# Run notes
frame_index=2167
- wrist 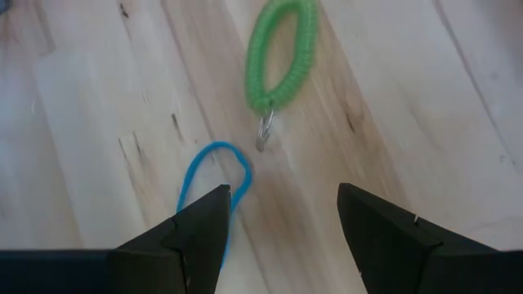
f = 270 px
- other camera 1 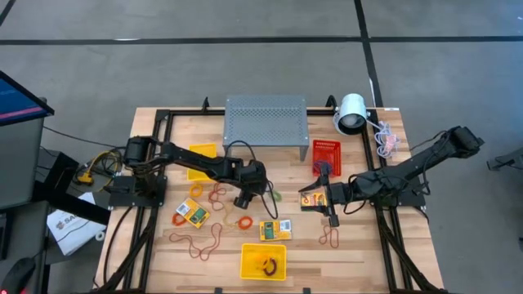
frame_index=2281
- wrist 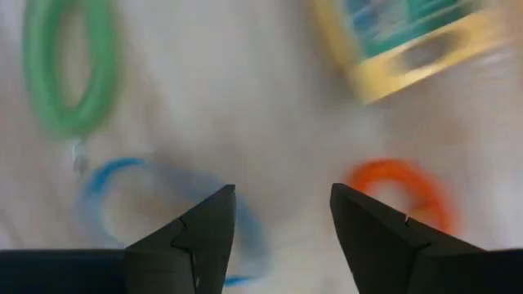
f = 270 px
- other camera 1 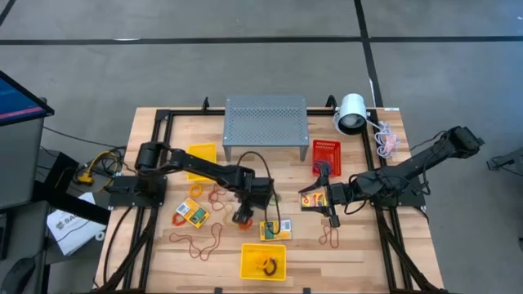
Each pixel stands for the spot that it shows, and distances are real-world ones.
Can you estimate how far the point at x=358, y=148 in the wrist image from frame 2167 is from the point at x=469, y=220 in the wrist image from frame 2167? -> Approx. 5.5 cm.
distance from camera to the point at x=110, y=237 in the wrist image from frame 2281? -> Approx. 11.5 cm.
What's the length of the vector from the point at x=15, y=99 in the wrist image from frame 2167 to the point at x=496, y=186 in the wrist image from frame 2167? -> Approx. 27.0 cm.
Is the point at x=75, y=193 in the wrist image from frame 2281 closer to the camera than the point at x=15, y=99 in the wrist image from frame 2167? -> Yes.
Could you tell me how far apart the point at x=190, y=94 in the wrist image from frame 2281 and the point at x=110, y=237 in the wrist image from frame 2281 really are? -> Approx. 7.1 cm.
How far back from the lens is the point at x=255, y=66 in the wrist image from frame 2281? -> Approx. 11.8 cm.
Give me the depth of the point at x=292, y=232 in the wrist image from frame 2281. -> Approx. 12.6 cm.
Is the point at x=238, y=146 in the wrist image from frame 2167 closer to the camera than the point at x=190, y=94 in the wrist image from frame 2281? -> No.
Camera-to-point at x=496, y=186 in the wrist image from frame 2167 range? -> Approx. 11.0 cm.
